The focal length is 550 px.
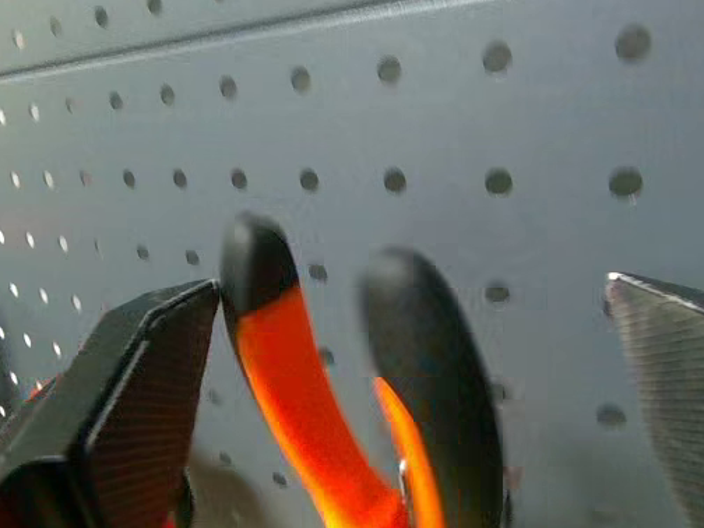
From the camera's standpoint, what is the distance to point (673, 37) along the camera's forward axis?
110 mm

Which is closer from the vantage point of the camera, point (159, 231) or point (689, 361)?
point (689, 361)

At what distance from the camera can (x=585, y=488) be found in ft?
0.471

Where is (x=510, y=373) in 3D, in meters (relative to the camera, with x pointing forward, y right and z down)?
(0.148, 0.043, 0.030)

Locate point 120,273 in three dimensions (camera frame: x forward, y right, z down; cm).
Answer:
(22.5, -9.4, 0.4)

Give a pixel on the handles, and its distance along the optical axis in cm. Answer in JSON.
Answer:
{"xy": [292, 391], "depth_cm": 9.9}

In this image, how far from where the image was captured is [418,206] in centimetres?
14.9

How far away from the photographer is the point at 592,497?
143mm

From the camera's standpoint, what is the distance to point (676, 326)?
0.261ft

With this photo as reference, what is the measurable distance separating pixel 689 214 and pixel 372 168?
3.07 inches

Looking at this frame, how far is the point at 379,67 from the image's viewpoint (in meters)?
0.143

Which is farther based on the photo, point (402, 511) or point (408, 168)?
point (408, 168)

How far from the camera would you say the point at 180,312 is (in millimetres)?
81

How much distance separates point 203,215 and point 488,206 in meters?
0.102

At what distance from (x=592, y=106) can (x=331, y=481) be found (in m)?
0.099

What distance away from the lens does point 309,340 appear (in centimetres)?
10.0

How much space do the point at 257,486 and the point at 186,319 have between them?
0.490 feet

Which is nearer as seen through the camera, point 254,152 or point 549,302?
point 549,302
